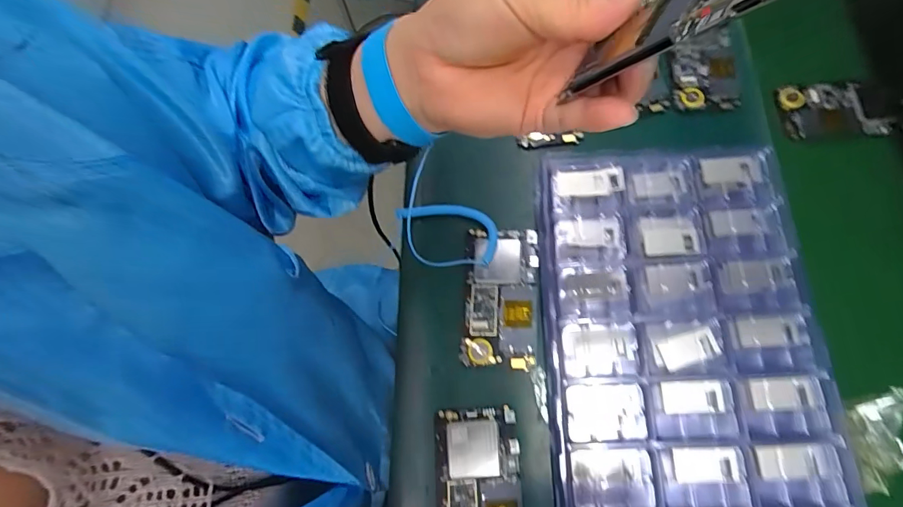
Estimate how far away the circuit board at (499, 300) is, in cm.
38.4
